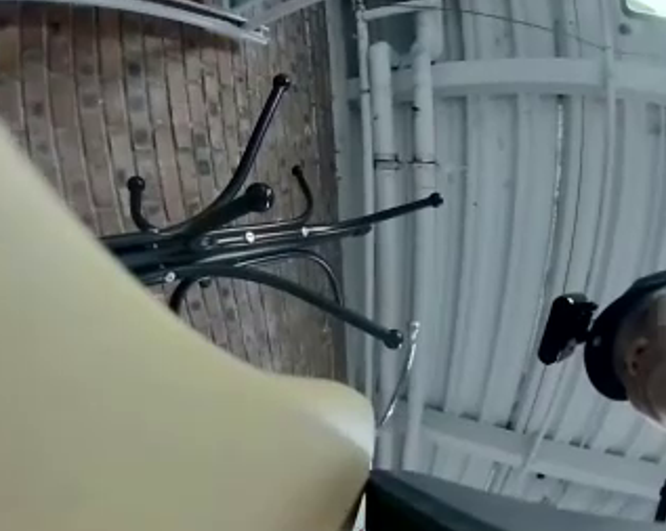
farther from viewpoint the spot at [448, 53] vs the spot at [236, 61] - the spot at [448, 53]
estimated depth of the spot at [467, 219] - 5.4 ft
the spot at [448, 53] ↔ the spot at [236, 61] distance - 3.7 ft
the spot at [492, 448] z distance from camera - 5.3 ft
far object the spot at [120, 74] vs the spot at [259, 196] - the spot at [120, 74]
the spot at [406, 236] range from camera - 4.9 ft
